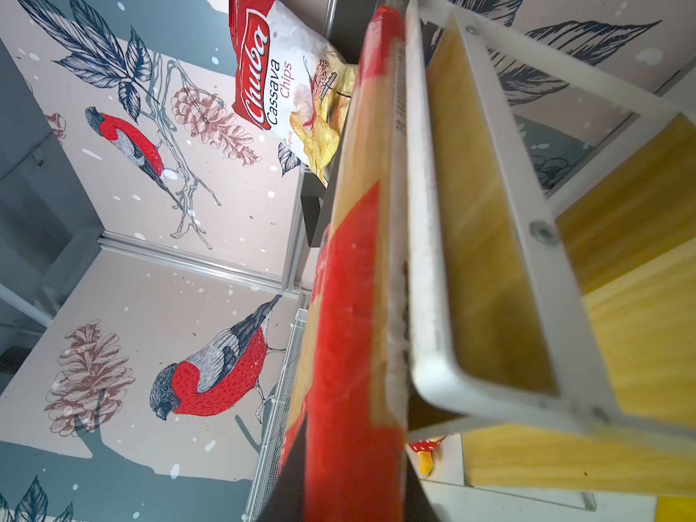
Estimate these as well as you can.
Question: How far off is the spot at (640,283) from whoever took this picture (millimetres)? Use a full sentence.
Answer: Along the camera's viewing axis, the spot at (640,283) is 198 millimetres out.

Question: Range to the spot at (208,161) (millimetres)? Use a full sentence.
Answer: The depth of the spot at (208,161) is 607 millimetres.

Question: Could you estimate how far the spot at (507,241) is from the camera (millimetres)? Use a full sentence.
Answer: From where the picture was taken, the spot at (507,241) is about 76 millimetres away.

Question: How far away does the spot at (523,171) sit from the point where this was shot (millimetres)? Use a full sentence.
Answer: From the look of it, the spot at (523,171) is 88 millimetres from the camera.

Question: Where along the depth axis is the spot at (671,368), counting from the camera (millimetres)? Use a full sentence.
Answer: From where the picture was taken, the spot at (671,368) is about 172 millimetres away.

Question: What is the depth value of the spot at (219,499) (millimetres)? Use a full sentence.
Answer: The depth at the spot at (219,499) is 645 millimetres.

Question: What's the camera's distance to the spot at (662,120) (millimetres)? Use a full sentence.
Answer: In camera coordinates, the spot at (662,120) has a depth of 204 millimetres.

